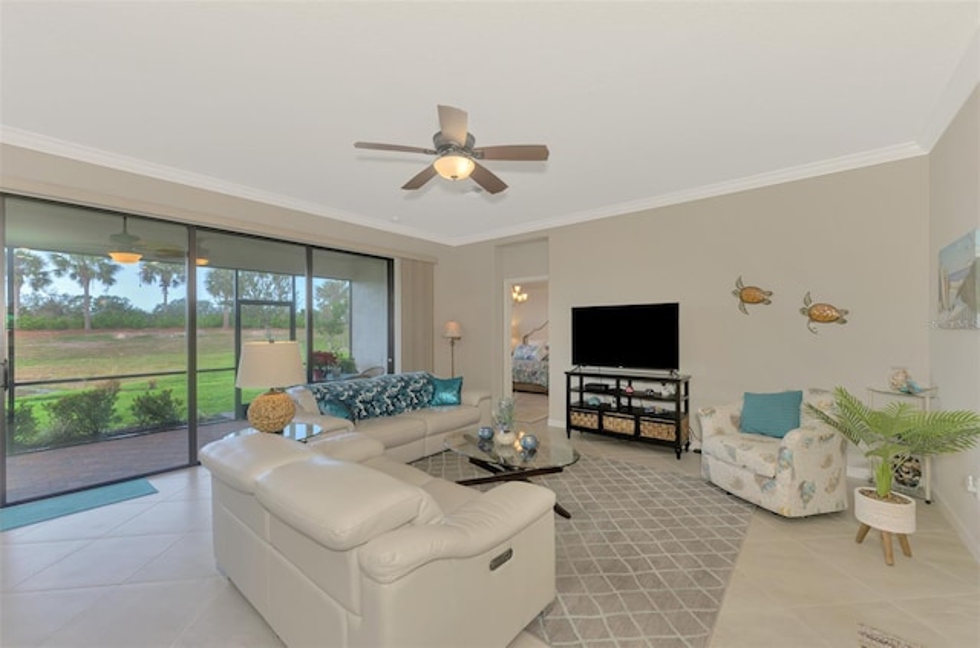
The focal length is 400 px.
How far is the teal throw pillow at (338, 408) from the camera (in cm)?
377.4
